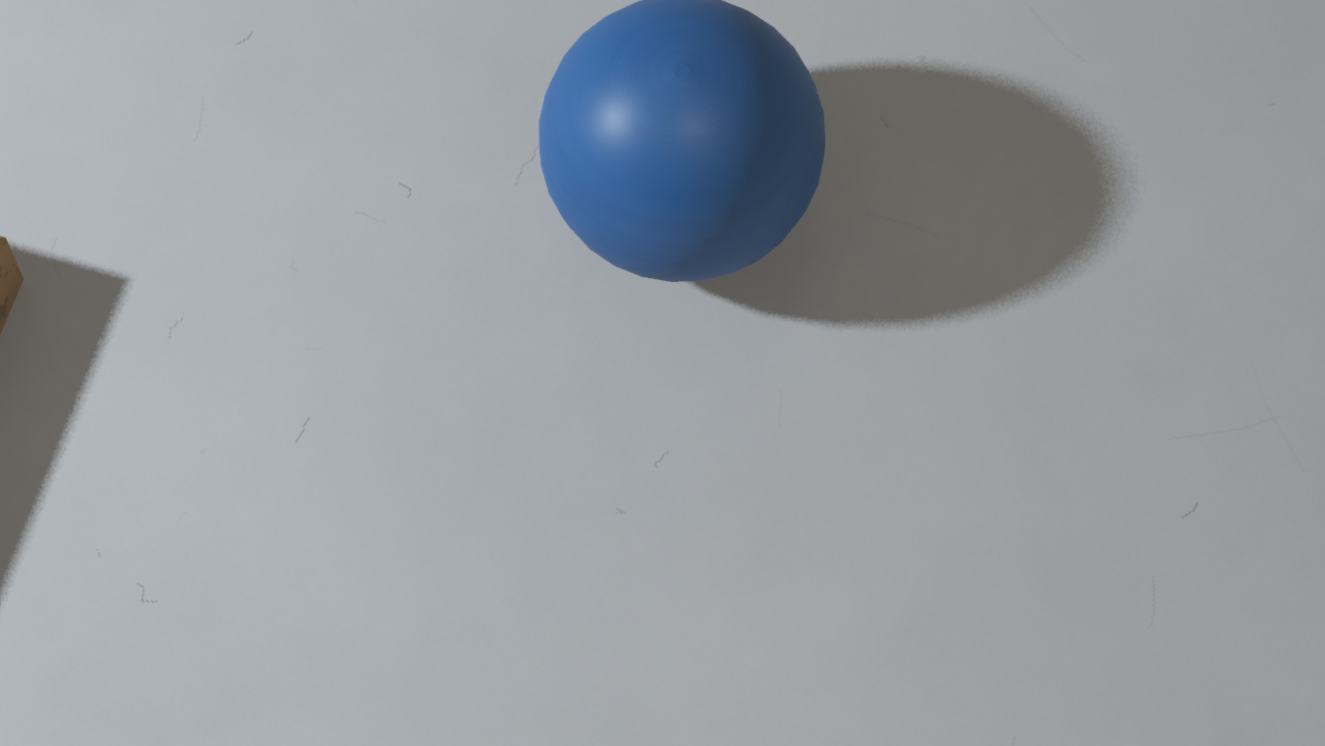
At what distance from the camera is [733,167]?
656mm

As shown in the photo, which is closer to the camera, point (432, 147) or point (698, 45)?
point (698, 45)

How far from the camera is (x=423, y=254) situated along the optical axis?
70.4 centimetres

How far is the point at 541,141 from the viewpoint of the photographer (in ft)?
2.215

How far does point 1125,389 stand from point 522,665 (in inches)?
5.24

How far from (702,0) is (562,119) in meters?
0.037

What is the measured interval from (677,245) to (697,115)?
0.027 metres

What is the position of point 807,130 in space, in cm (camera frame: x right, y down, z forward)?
(2.8, -4.7, 66.7)

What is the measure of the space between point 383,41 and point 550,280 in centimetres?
6.6

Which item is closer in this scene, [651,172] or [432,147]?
[651,172]

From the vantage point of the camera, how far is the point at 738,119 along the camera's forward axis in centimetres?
65.5

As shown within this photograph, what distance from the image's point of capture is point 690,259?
66.7 centimetres

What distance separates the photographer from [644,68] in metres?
0.657

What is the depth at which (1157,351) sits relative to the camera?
2.276 ft

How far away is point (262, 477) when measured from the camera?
685mm

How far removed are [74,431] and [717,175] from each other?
0.141 m

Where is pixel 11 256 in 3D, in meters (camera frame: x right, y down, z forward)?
(-0.130, -0.023, 0.690)

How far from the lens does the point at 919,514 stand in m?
0.680

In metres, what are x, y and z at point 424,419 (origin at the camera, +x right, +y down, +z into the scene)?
(-0.048, 0.009, 0.689)

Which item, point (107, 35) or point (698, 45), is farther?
point (107, 35)

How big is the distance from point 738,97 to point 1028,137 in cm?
8.4
